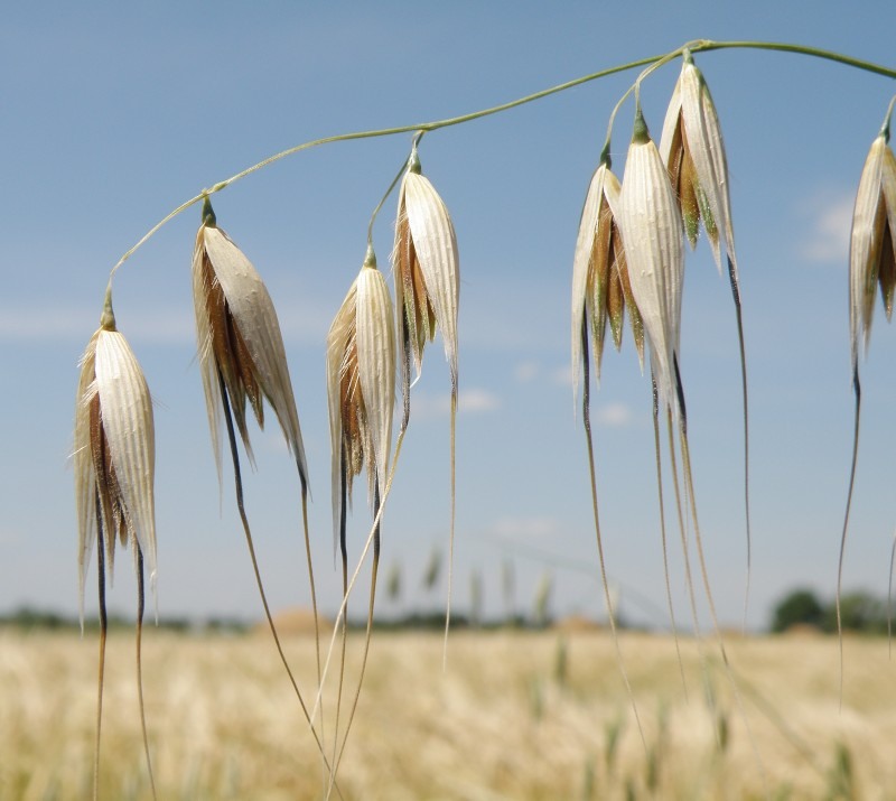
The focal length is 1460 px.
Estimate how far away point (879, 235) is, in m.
0.13
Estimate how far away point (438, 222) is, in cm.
12.3
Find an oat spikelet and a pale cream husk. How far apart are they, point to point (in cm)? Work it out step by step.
Oat spikelet: at (705, 205), depth: about 12.6 cm
Pale cream husk: at (121, 445), depth: about 12.2 cm
Difference in the image plane: about 5.4 cm
Depth difference = 12.6 - 12.2 = 0.4 cm
Total distance = sqrt(difference in the image plane^2 + depth difference^2) = sqrt(5.4^2 + 0.4^2) = 5.4 cm
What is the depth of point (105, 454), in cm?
12.6
